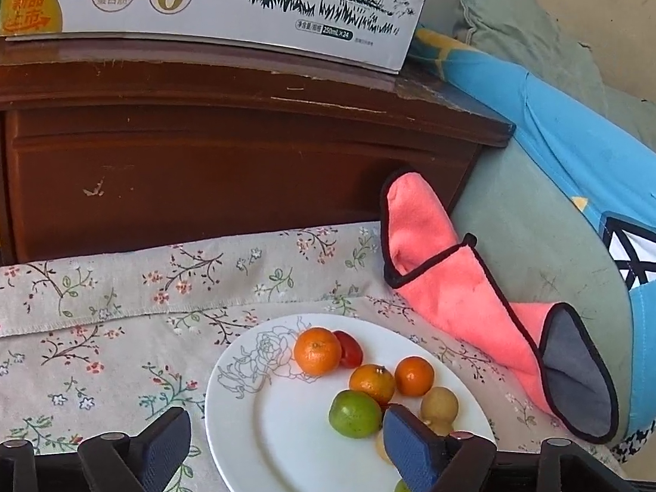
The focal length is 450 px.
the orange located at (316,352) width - 3.2 cm
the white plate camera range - 24.3 cm
